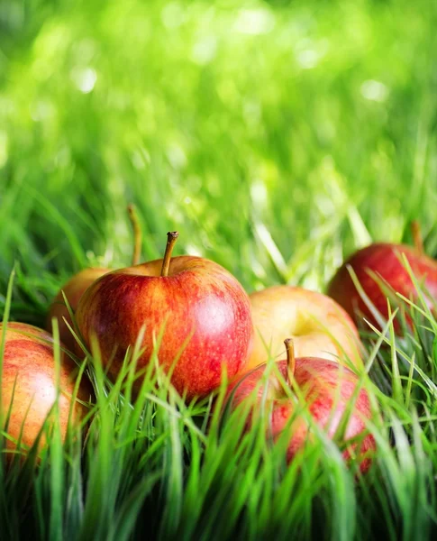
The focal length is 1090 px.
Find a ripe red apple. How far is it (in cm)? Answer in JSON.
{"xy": [174, 311], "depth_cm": 44.6}
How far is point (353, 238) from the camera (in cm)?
67.8
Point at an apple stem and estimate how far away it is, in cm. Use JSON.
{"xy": [135, 233], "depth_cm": 56.0}
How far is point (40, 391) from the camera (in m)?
0.440
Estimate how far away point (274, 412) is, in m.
0.426
